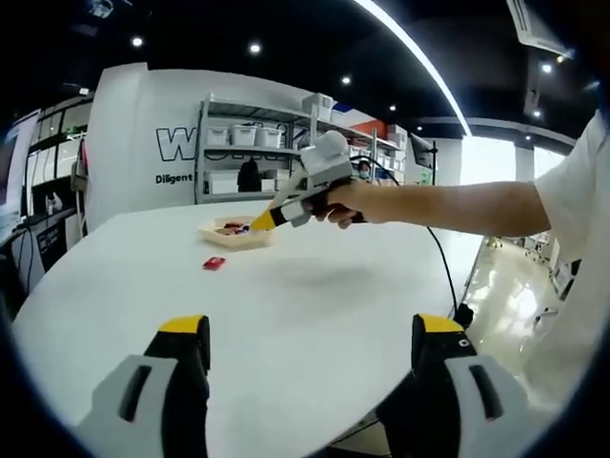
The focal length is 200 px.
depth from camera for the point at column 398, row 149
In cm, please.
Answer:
Its depth is about 423.4 cm.
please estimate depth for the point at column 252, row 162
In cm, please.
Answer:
Somewhere near 252.0 cm.
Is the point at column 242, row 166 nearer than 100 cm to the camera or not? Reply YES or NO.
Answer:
NO
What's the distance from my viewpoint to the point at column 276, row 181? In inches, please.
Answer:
I'd say 104.2 in.
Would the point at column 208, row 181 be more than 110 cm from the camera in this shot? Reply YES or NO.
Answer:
YES
